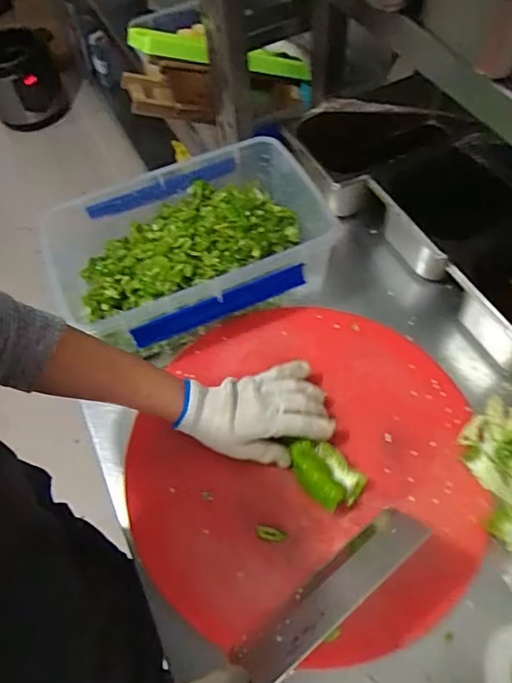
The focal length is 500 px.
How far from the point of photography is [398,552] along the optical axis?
0.424 m

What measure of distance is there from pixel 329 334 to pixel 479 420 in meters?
0.205

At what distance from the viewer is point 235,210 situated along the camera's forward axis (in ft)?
2.318

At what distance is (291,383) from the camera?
57.1 cm

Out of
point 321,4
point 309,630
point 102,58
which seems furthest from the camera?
point 102,58

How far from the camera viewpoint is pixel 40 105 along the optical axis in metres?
1.804

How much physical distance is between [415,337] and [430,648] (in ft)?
1.164

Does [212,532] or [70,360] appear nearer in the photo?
[70,360]

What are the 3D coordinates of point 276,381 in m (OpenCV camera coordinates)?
(0.024, 0.045, 0.570)

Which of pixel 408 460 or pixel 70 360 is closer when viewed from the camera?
pixel 70 360

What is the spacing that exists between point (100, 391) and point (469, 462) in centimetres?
40.4

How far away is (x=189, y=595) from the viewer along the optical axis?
513 mm

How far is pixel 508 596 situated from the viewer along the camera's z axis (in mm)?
490

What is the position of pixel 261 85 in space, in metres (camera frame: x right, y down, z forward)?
(0.009, -0.469, 0.918)

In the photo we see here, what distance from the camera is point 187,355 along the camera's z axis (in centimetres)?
65.1

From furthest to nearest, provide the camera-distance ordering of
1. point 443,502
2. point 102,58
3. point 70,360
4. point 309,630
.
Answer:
1. point 102,58
2. point 443,502
3. point 70,360
4. point 309,630

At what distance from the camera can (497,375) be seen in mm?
628

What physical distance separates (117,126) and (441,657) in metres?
2.040

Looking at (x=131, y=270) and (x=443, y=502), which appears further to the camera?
(x=131, y=270)

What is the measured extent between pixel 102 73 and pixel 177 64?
3.787ft

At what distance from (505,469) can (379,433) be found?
13.9 centimetres

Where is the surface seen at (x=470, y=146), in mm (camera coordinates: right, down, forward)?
(299, -271, 701)

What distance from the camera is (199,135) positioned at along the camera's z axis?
3.405ft
